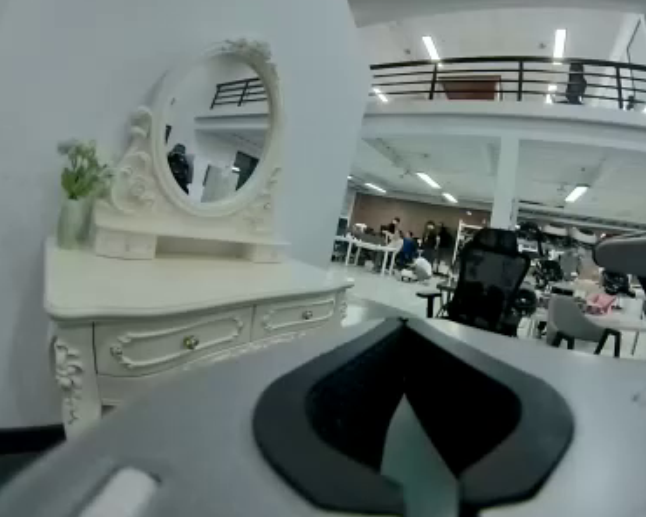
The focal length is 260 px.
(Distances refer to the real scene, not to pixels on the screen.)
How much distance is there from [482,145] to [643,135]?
2.317m

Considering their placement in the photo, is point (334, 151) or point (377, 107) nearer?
point (334, 151)

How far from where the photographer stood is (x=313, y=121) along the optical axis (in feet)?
4.330

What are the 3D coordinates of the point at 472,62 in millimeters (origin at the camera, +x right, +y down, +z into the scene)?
(2140, -2952, 2788)

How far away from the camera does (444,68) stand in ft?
10.422

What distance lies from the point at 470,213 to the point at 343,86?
4982 millimetres

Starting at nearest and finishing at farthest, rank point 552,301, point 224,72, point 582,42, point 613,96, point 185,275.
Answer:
point 185,275 → point 224,72 → point 552,301 → point 613,96 → point 582,42

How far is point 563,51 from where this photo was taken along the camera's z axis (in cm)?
226.2

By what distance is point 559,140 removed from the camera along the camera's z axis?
83.29 inches

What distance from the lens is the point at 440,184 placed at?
203.24 inches

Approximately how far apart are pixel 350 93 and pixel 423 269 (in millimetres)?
4506

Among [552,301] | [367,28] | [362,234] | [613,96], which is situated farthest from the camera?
[362,234]

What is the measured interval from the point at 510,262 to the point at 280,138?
1.659m

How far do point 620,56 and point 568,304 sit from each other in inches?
192.72

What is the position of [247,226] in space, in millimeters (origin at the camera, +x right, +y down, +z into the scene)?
(-332, -132, 1176)

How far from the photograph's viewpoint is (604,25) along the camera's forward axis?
144.4cm

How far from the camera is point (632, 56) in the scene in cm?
145.6

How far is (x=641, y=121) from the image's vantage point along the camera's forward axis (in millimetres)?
1333

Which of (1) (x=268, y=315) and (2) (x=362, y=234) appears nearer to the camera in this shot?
(1) (x=268, y=315)

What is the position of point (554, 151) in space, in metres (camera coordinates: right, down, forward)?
(3.102, -1.343, 2.445)

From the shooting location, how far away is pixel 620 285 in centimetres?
185.7

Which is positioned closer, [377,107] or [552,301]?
[552,301]

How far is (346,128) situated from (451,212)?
4.775 m
